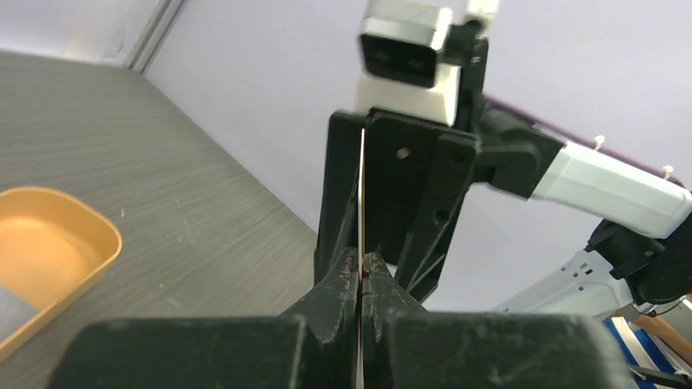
| forward end effector travel left to the orange oval dish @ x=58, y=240 (centimeters) | 13.0 |
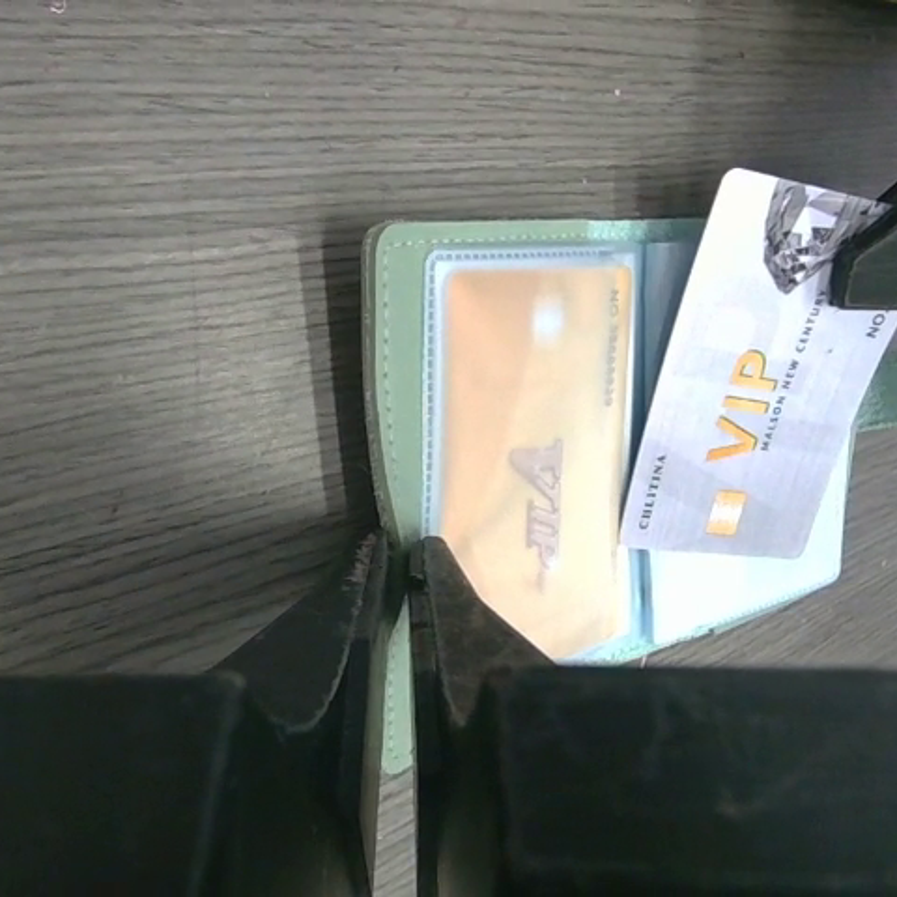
| forward end effector travel left to the pale VIP card @ x=772, y=355 (centimeters) | 4.8 |
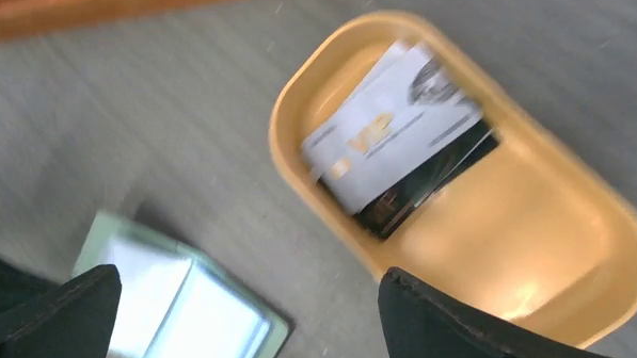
| forward end effector travel left to the orange oval dish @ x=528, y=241 (centimeters) | 6.3 |
